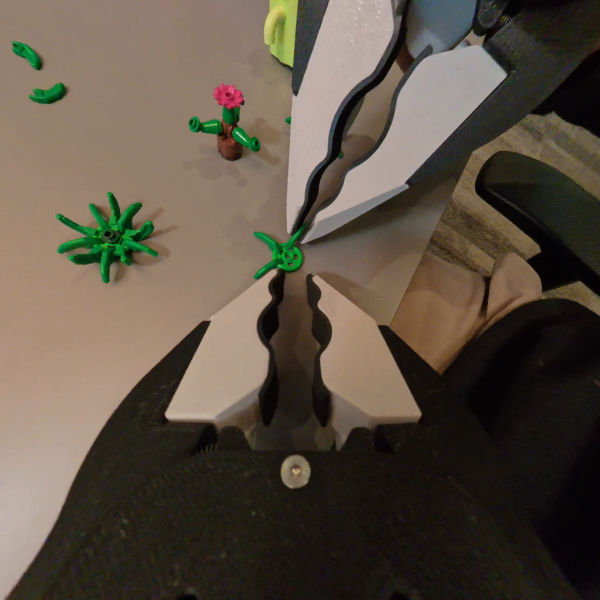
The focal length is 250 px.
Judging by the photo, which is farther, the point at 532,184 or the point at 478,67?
the point at 532,184

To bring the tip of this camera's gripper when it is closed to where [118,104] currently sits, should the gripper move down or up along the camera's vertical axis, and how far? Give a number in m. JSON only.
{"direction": "up", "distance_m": 0.108}

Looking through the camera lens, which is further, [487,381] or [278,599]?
[487,381]

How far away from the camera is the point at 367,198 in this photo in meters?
0.11

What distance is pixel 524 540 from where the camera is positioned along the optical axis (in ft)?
0.15

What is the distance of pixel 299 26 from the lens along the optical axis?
0.295 feet

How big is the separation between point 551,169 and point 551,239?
84mm

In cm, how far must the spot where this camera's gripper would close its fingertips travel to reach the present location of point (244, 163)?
8.7

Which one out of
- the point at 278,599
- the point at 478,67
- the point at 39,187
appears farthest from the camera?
the point at 39,187

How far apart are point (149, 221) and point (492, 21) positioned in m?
0.15

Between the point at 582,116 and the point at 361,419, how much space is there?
0.25 meters

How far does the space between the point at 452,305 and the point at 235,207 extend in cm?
20.5

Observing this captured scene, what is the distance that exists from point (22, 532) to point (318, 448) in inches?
4.95

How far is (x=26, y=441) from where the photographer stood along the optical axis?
0.11 metres

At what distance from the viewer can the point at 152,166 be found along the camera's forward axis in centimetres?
15.2

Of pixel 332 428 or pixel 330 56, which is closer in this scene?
pixel 330 56

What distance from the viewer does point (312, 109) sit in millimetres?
103

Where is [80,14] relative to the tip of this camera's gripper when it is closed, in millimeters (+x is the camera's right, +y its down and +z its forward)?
(-146, -176, 15)

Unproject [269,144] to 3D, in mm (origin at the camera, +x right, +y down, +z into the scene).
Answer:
(-21, -109, 177)

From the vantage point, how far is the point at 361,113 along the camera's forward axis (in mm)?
205

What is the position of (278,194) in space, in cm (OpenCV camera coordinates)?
(-1.4, -7.1, 16.8)

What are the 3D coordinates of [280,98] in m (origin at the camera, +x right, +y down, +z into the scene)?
(-0.015, -0.152, 0.190)

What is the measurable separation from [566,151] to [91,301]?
229.9cm

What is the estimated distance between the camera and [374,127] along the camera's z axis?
0.671ft

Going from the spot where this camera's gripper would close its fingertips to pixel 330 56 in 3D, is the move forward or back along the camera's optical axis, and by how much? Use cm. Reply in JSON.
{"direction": "back", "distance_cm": 6.1}

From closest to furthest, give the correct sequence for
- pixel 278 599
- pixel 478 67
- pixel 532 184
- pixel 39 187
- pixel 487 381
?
pixel 278 599, pixel 478 67, pixel 39 187, pixel 487 381, pixel 532 184

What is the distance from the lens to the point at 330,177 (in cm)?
18.2
